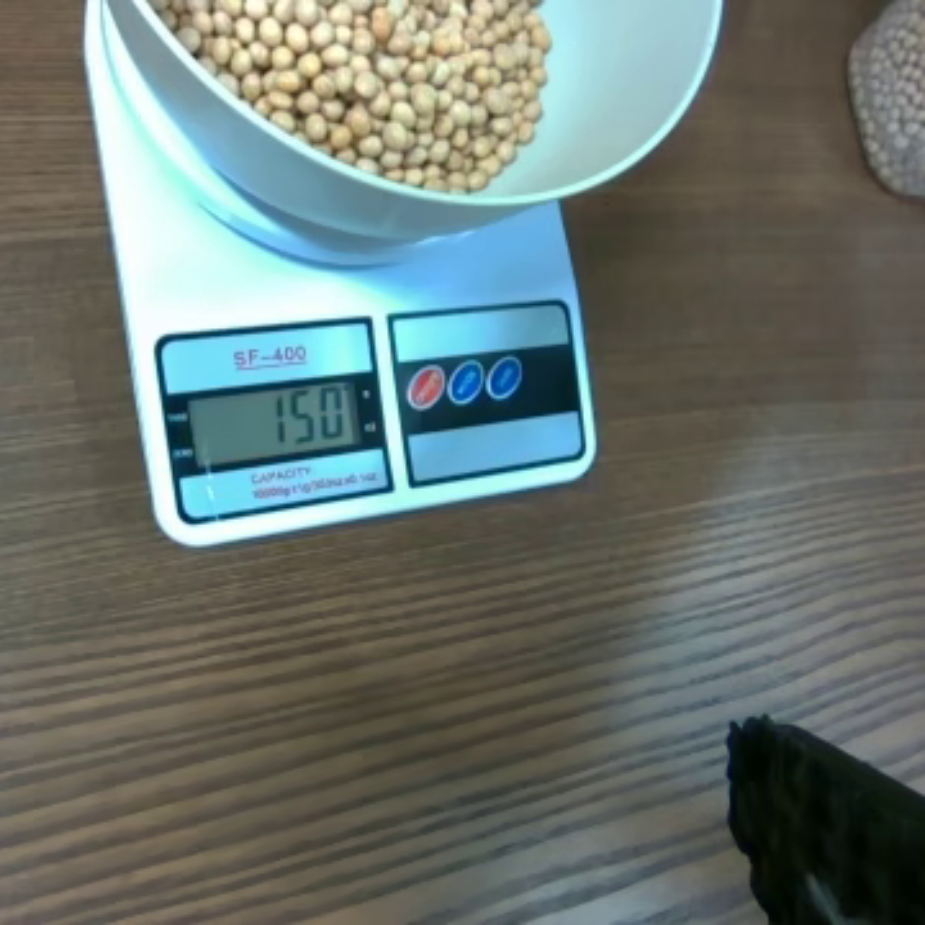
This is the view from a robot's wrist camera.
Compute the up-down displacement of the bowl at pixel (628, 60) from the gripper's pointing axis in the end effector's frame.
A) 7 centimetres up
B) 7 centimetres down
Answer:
A)
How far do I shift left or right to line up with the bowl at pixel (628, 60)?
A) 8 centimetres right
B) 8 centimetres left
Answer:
A)
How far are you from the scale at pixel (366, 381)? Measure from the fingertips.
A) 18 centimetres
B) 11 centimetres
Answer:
A)
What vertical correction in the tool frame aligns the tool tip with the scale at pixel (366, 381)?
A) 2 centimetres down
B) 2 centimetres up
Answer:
A)
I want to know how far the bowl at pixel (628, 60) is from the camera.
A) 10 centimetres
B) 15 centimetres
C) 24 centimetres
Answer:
C)
